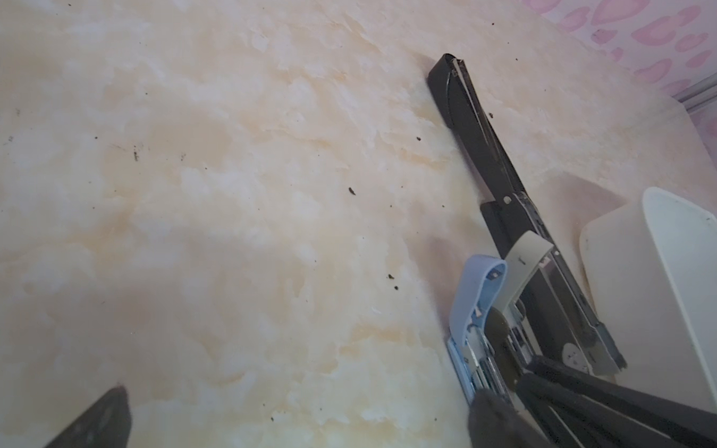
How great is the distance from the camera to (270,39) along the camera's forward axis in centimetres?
27.5

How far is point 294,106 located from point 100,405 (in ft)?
0.739

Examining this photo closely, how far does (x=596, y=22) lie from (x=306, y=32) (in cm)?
59.1

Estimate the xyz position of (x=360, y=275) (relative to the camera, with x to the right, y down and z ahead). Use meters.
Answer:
(-0.001, 0.032, 0.246)

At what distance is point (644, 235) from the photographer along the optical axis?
0.341 meters

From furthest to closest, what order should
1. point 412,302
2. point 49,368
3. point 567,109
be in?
point 567,109, point 412,302, point 49,368

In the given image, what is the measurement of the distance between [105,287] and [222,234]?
6.6 centimetres

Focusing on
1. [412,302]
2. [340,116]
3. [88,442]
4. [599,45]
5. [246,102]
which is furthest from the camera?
[599,45]

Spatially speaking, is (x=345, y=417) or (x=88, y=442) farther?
(x=345, y=417)

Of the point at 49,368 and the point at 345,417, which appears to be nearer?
the point at 49,368

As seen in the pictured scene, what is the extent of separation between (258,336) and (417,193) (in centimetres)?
17.1

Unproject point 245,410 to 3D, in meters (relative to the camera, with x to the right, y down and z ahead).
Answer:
(-0.058, 0.089, 0.178)

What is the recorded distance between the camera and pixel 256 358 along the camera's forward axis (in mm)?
190

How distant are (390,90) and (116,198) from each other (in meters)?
0.249

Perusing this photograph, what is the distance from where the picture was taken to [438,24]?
1.396ft

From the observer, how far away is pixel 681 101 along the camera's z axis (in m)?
0.808

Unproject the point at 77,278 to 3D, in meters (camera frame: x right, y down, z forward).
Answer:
(-0.135, 0.025, 0.153)

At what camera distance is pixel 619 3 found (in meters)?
0.639

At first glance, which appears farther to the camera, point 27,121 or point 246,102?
point 246,102

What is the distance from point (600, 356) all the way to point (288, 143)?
269 millimetres

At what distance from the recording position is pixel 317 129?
0.269 metres

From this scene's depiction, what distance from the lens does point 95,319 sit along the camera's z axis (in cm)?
15.3

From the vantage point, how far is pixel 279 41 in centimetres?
28.0
